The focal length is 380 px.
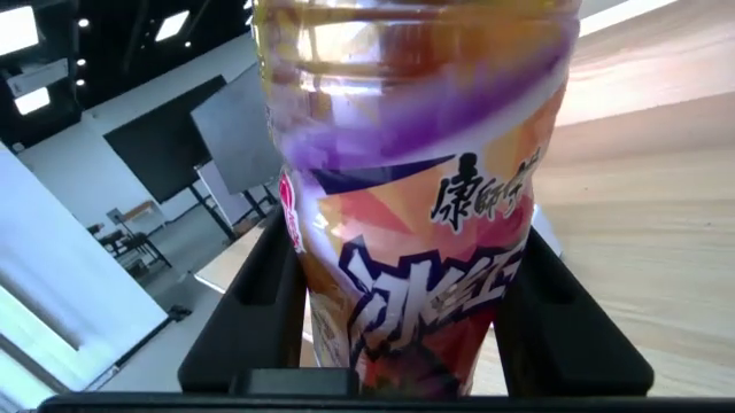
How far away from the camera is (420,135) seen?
2.40 inches

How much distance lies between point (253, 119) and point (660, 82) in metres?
0.90

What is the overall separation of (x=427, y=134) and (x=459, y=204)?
1.5 centimetres

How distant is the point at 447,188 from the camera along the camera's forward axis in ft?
0.22

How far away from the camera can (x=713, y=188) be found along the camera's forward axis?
0.36m

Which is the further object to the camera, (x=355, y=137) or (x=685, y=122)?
(x=685, y=122)

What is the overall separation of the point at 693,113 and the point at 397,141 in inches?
23.02

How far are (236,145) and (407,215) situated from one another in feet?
3.83

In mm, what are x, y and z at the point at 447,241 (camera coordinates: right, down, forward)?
(16, 6, 72)

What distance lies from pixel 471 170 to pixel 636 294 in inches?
13.24

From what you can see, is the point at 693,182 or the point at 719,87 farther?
the point at 719,87

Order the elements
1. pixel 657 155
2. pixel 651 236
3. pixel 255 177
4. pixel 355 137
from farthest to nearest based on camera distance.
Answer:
pixel 255 177, pixel 657 155, pixel 651 236, pixel 355 137

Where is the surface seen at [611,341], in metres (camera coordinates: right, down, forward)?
(0.047, 0.026, 0.072)

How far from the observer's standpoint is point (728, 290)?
27.8 centimetres

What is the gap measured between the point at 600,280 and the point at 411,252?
349 mm

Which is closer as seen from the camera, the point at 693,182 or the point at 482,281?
the point at 482,281

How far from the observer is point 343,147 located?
0.06 m

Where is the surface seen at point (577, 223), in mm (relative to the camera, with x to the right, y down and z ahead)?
(240, 17, 422)

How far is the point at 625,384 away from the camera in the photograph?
64 millimetres

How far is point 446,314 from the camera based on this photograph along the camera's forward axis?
82mm

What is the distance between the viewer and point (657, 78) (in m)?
0.50

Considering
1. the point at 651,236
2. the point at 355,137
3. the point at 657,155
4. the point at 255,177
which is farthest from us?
the point at 255,177

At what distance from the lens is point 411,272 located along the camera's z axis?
7.5 cm
